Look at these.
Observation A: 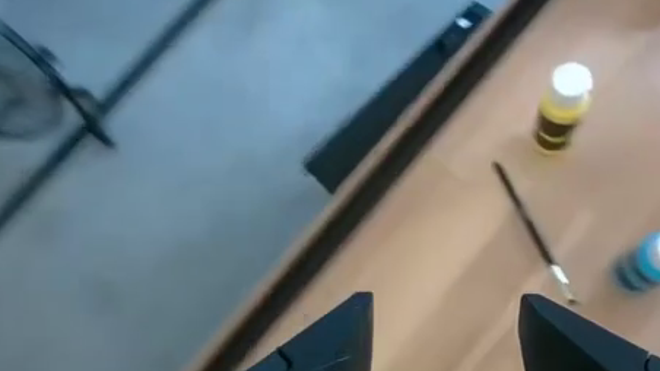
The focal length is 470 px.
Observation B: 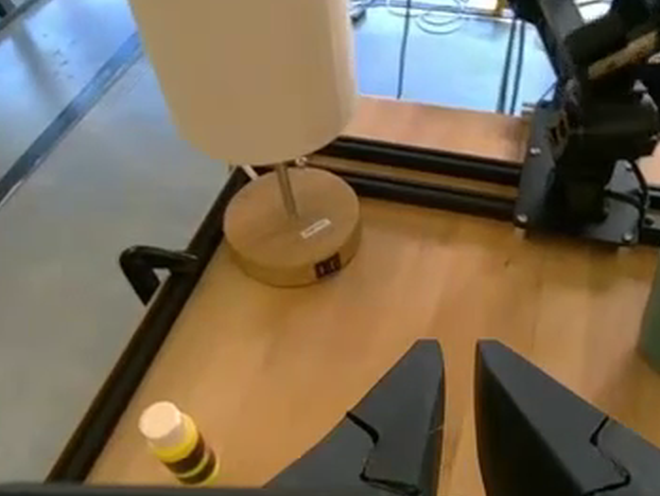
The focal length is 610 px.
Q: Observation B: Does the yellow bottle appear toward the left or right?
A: left
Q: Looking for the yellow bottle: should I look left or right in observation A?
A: right
